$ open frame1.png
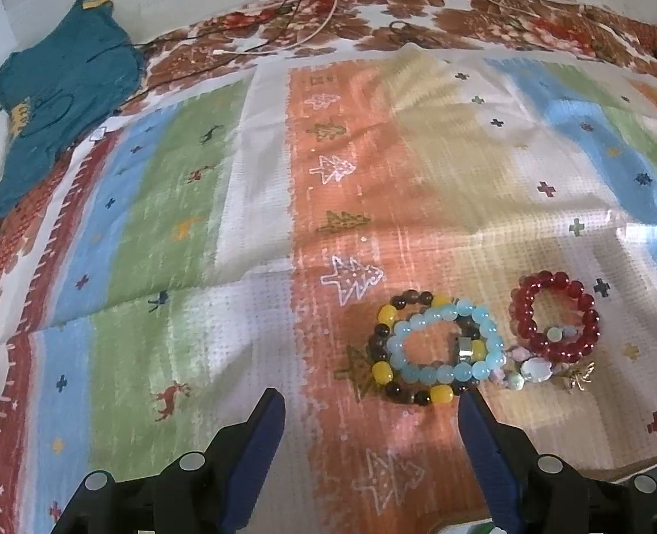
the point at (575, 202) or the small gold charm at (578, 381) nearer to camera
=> The small gold charm at (578, 381)
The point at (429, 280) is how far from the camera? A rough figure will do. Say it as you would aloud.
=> Nine inches
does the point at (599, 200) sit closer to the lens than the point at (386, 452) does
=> No
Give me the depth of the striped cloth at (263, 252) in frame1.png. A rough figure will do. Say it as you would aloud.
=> Eleven inches
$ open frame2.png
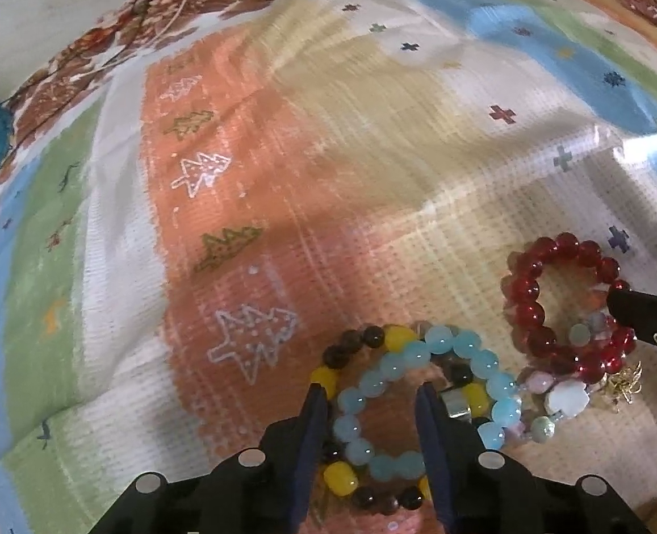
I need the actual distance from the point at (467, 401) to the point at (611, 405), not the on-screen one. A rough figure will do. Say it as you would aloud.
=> Three inches
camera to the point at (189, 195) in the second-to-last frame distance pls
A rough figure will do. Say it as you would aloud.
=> Thirteen inches
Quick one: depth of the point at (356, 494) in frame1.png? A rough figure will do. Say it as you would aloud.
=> Six inches
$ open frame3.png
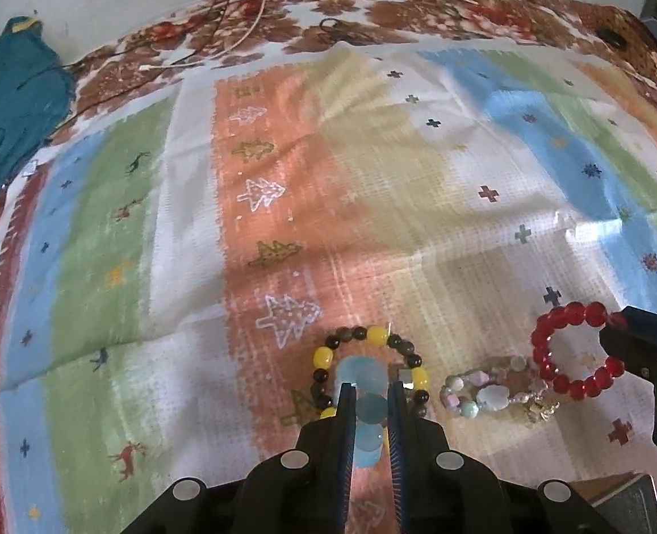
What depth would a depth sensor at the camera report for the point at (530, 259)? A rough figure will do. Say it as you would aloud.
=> Nine inches
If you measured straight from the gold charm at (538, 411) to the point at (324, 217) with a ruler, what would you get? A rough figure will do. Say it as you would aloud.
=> Eight inches
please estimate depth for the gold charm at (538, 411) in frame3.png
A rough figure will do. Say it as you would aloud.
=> Seven inches
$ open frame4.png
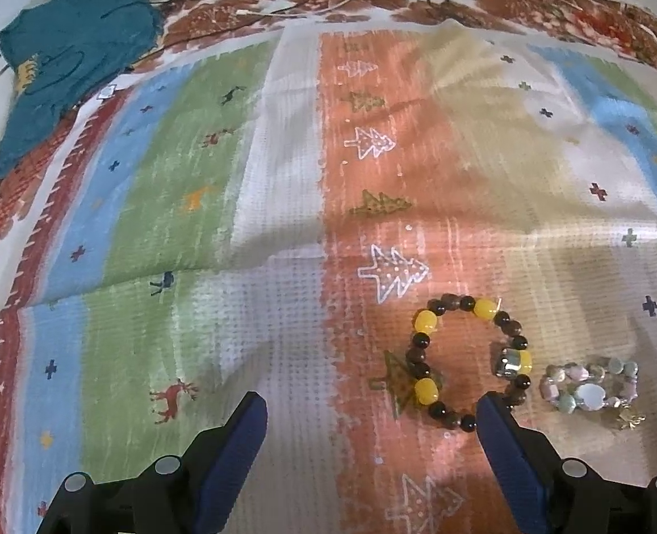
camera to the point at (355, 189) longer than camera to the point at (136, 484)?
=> Yes
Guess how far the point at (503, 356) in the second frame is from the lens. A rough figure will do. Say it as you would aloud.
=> Five inches
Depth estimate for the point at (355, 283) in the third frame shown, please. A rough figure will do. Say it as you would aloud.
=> Nine inches
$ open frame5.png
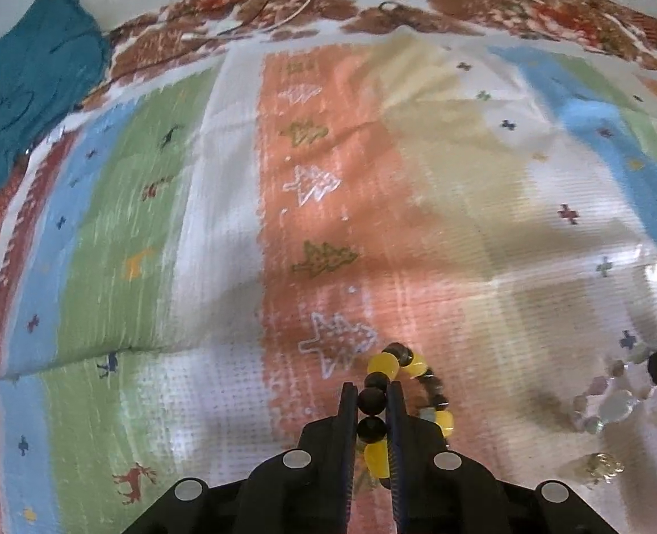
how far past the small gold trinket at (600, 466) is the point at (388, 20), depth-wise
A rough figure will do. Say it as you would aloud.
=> Thirteen inches
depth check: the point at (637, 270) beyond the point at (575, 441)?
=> Yes
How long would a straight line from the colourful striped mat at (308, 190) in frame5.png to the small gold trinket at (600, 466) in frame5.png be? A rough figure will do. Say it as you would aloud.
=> Eleven inches
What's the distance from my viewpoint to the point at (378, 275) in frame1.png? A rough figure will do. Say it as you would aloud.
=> Nine inches
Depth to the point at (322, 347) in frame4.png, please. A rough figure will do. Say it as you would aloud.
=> Seven inches
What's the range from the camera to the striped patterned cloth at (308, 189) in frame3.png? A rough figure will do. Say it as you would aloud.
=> Twelve inches
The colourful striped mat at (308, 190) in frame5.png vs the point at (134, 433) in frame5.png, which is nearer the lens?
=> The point at (134, 433) in frame5.png
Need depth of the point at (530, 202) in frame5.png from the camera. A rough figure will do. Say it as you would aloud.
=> Nine inches
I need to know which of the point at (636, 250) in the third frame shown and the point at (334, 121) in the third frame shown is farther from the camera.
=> The point at (334, 121) in the third frame shown
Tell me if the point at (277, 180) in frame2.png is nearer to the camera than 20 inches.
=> Yes
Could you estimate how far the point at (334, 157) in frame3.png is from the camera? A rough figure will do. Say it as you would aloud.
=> Thirteen inches
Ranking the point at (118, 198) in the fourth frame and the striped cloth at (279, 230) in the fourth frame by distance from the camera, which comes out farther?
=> The point at (118, 198) in the fourth frame
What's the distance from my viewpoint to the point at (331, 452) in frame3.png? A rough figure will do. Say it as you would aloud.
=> Three inches
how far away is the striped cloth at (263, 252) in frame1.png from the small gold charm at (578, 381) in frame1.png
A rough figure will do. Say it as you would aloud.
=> Ten inches
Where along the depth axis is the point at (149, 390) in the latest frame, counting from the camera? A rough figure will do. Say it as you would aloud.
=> Seven inches
